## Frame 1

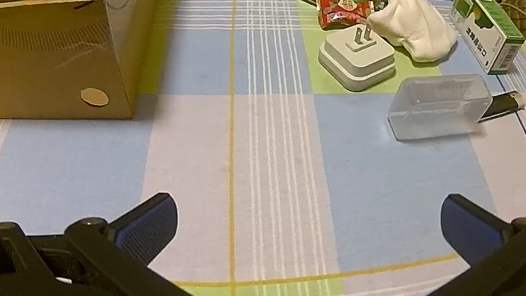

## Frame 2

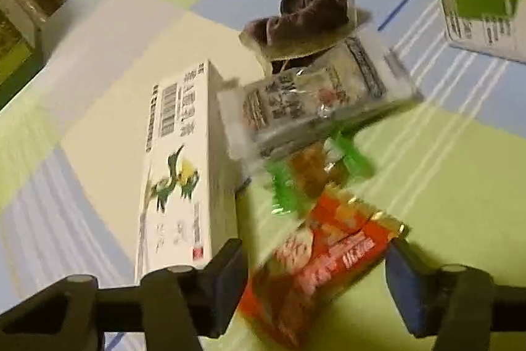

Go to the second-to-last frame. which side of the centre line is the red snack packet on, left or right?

Right

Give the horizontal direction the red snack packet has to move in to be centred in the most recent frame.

Left

